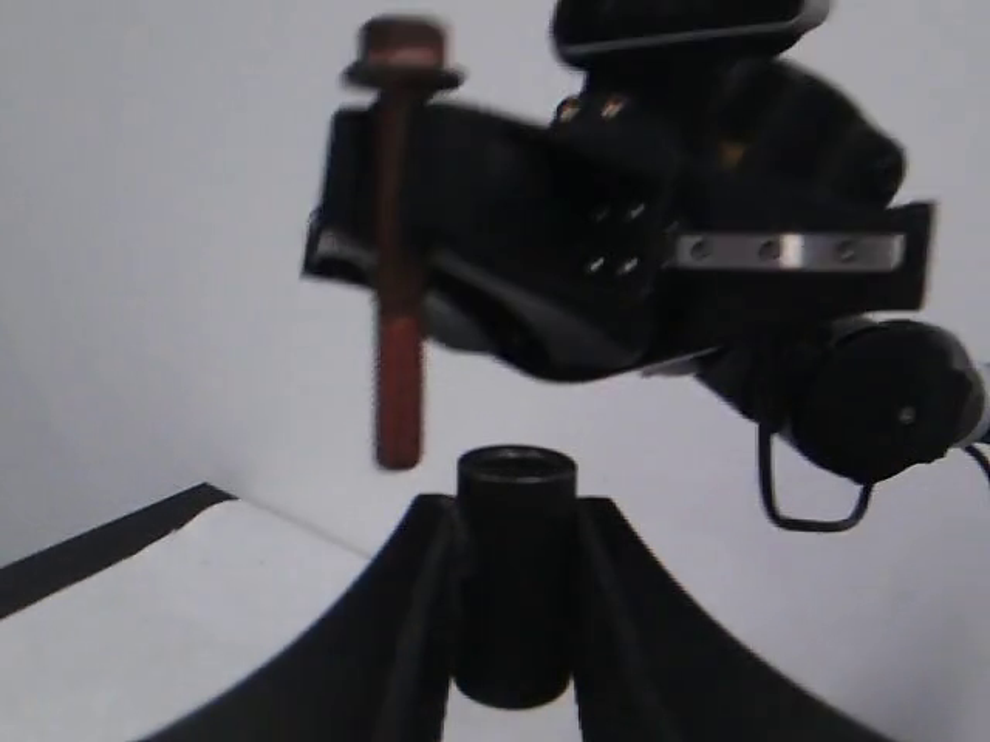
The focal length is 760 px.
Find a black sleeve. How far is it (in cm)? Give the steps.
Pixel: (514, 582)
Edges: (517, 708), (519, 446)
Apparent size = √((519 − 517)² + (708 − 446)²) = 262 px
Physical size ≈ 3.5 cm
Distance = focal length × physical size ÷ apparent size = 760 × 3.5 ÷ 262 = 10.2 cm
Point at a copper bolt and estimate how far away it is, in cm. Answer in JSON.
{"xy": [399, 263], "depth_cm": 12.6}
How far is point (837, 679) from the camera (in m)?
0.68
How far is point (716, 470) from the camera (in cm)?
67.7
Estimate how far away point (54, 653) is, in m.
0.57
